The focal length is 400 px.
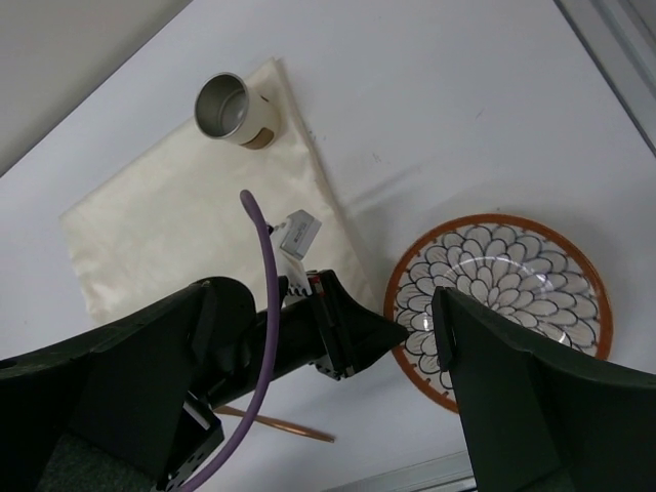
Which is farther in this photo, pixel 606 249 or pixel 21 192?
pixel 21 192

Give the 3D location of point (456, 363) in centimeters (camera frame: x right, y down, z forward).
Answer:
(3.8, 3.9, 12.8)

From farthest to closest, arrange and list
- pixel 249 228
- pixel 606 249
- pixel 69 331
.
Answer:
pixel 69 331
pixel 249 228
pixel 606 249

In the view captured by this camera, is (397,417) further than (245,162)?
No

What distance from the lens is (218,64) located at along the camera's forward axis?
1.864 feet

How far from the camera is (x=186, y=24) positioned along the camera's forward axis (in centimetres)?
59.5

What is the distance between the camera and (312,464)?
500 millimetres

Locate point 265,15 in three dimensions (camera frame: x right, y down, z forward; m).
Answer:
(-0.096, -0.307, 0.540)

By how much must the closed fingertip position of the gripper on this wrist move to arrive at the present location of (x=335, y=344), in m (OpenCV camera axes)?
(0.005, 0.071, 0.207)

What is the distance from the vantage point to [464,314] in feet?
0.392

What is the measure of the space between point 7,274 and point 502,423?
937 mm

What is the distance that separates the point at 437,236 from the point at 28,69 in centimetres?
64.2

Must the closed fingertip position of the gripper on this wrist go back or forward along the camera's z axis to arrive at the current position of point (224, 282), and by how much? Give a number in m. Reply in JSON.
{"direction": "forward", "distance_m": 0.140}

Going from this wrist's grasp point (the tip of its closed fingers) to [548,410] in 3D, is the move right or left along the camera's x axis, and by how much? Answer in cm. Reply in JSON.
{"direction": "right", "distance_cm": 4.4}

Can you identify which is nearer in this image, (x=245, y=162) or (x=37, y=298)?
(x=245, y=162)

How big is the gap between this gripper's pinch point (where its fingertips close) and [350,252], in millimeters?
333

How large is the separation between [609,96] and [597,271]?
17.0 centimetres

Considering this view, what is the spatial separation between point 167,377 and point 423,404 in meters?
0.389

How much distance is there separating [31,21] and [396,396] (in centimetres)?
66.9

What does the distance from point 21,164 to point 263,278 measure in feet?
1.893

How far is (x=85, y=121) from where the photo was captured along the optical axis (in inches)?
26.69

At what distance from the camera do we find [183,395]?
0.129m

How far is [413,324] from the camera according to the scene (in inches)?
17.34

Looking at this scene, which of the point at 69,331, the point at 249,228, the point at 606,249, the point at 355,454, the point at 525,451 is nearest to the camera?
the point at 525,451

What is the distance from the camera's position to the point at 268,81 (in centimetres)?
53.0

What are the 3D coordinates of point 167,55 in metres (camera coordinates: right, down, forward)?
(-0.258, -0.285, 0.607)

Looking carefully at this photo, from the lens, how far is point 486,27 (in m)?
0.432
